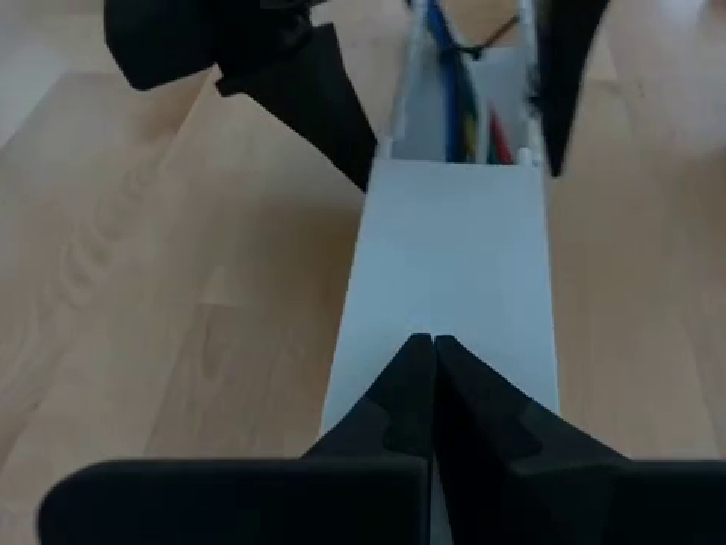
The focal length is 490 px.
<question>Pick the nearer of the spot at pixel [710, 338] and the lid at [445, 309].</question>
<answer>lid at [445, 309]</answer>
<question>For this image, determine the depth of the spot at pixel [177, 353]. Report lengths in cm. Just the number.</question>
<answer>20.8</answer>
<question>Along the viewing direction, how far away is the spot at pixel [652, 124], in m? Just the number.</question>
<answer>0.260</answer>
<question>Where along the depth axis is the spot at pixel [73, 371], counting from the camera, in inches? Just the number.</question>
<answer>8.1</answer>
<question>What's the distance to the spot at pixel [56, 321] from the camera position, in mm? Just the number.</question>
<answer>218</answer>
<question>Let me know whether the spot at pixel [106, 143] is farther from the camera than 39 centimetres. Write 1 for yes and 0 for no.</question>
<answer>0</answer>
